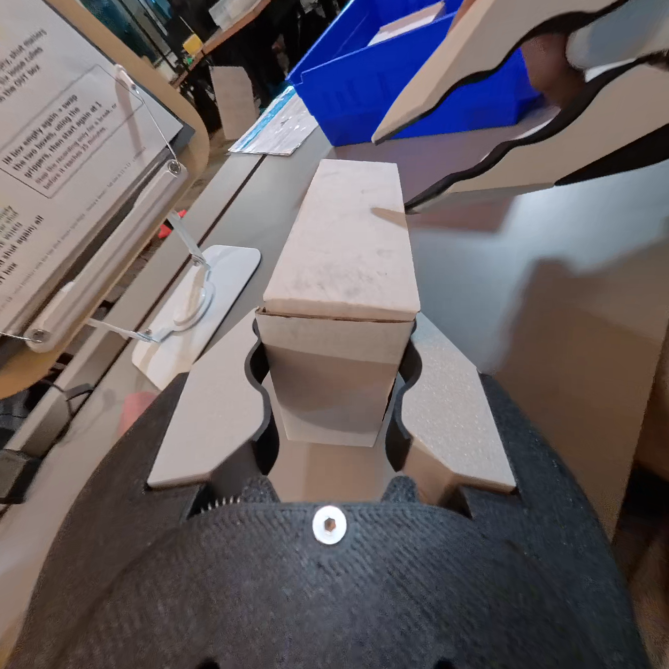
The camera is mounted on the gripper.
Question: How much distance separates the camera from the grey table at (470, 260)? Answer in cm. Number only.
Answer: 23.1

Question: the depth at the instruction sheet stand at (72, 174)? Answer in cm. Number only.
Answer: 24.1

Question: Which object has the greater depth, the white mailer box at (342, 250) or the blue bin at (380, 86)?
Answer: blue bin

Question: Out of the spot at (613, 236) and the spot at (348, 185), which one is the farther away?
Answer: spot at (613, 236)

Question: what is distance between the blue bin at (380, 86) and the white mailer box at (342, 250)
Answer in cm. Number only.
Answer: 31.7

